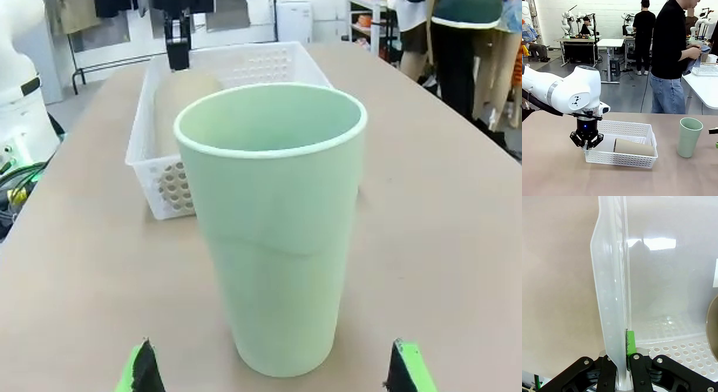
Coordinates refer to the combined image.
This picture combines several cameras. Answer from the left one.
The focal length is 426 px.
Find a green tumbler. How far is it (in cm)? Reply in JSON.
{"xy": [272, 237], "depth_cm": 18.3}
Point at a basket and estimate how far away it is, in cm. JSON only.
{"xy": [161, 163], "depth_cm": 35.0}
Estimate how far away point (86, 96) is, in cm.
340.5
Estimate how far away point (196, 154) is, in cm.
16.7
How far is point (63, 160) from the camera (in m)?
0.534
